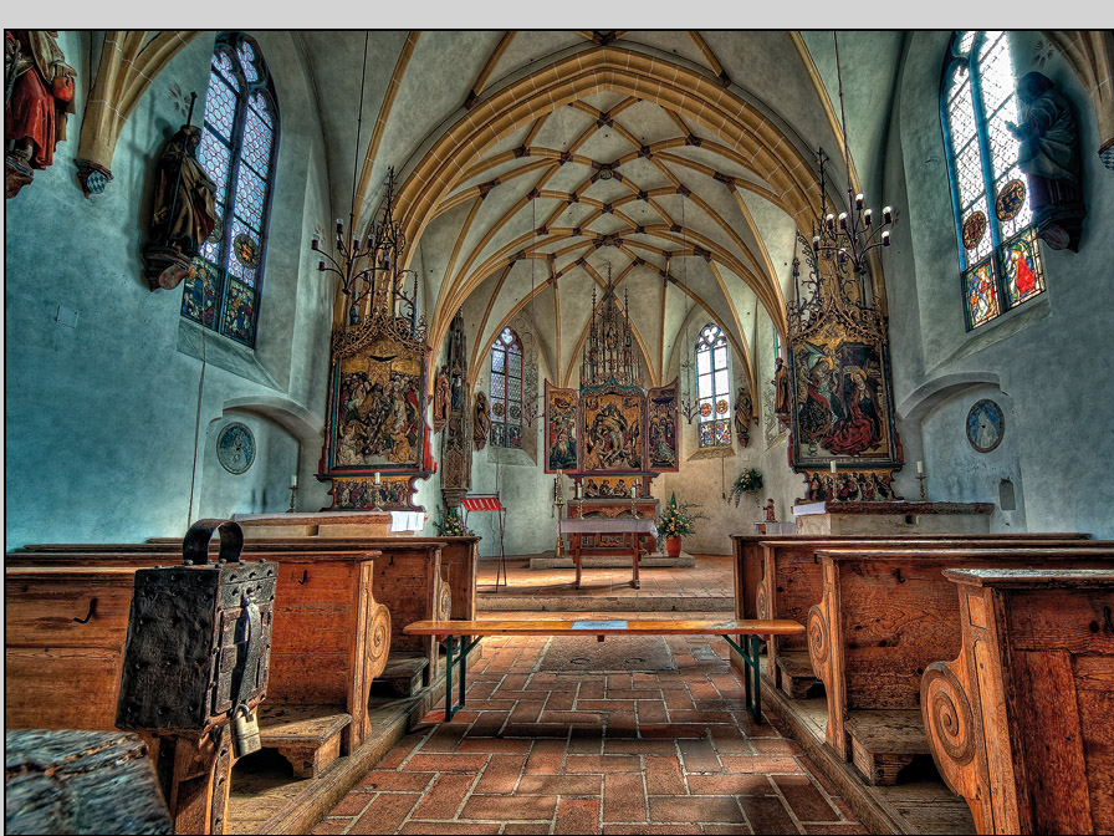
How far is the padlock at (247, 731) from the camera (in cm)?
142.5
